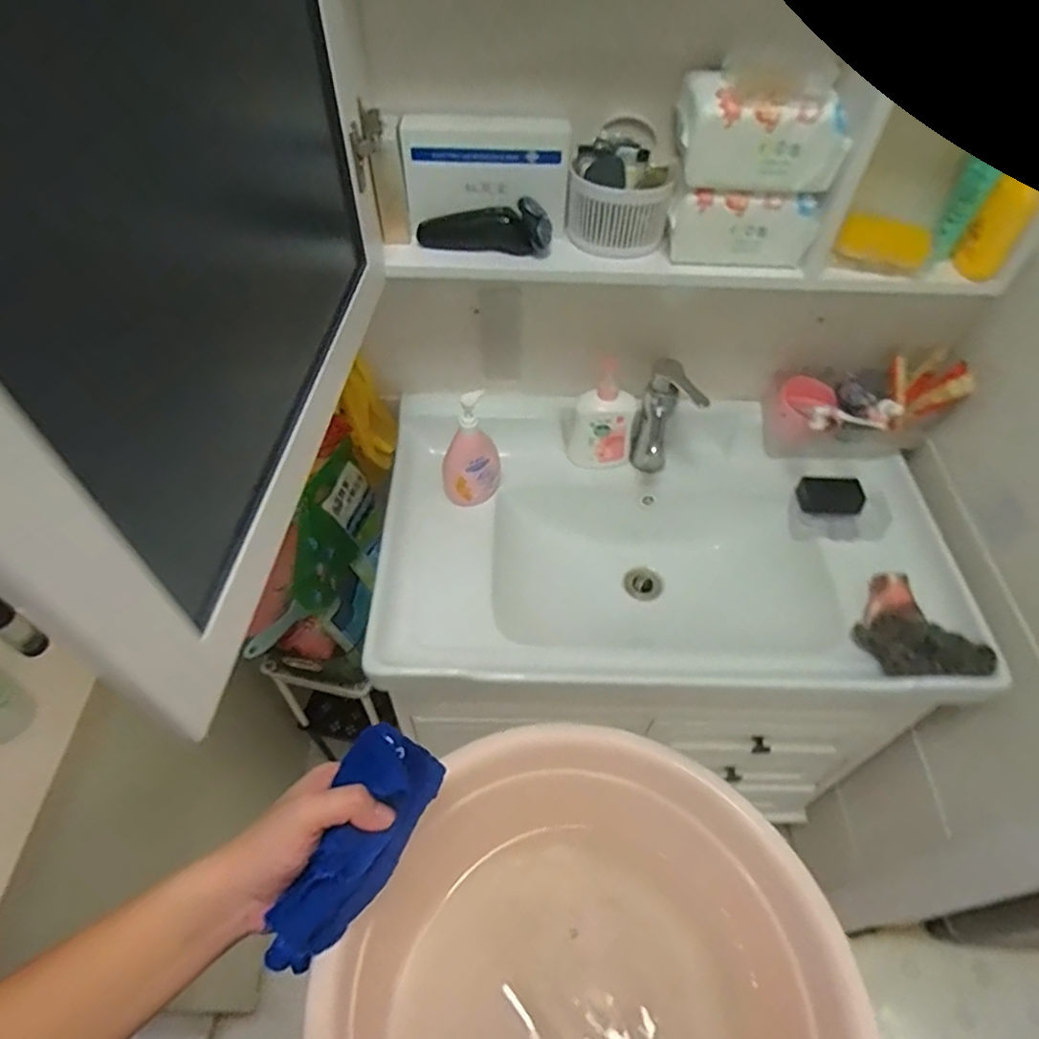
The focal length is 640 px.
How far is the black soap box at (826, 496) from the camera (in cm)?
98.4
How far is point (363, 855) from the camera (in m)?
0.394
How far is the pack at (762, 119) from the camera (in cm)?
66.9
